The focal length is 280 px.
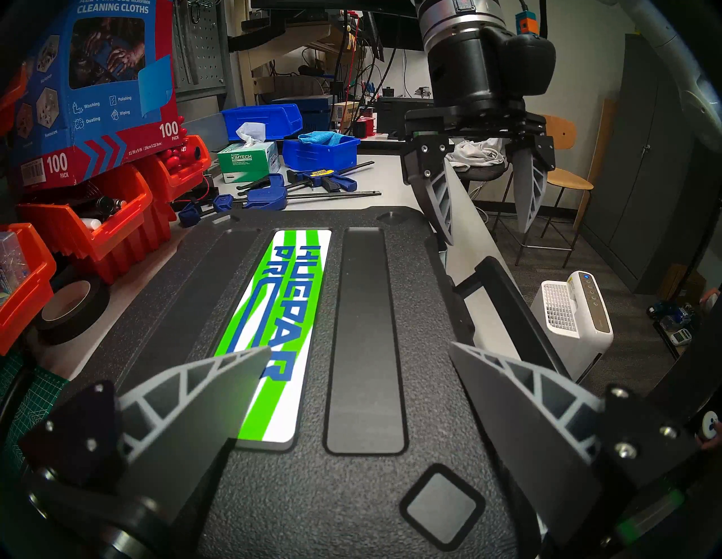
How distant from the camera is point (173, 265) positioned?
0.172 meters

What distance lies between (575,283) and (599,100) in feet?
6.953

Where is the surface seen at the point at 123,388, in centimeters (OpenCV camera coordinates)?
(-10.3, 4.7, 10.1)

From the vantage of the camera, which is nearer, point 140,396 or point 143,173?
point 140,396

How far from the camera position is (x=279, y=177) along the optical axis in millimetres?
572

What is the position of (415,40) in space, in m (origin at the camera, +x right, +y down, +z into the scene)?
(0.401, -1.743, 1.736)

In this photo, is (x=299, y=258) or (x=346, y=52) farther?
(x=346, y=52)

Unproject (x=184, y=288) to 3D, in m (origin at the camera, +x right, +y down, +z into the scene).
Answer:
(-0.104, 0.005, 0.154)

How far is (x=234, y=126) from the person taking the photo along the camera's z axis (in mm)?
661

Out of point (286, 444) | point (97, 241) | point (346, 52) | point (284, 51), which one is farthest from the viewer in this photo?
point (346, 52)

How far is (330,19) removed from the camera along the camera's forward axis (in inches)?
28.40

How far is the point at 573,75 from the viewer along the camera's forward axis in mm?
1776

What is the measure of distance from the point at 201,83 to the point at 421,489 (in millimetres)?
835

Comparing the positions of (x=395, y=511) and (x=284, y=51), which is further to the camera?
(x=284, y=51)

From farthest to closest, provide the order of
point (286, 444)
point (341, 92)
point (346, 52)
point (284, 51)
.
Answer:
1. point (346, 52)
2. point (341, 92)
3. point (284, 51)
4. point (286, 444)

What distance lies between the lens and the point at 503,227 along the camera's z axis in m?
2.328

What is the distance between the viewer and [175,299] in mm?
146

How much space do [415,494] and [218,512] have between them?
0.059 metres

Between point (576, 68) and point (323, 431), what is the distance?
3.028 m

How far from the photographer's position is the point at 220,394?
0.080m

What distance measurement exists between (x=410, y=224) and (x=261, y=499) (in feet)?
0.636

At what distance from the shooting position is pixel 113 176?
0.265 meters

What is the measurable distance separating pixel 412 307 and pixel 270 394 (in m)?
0.079
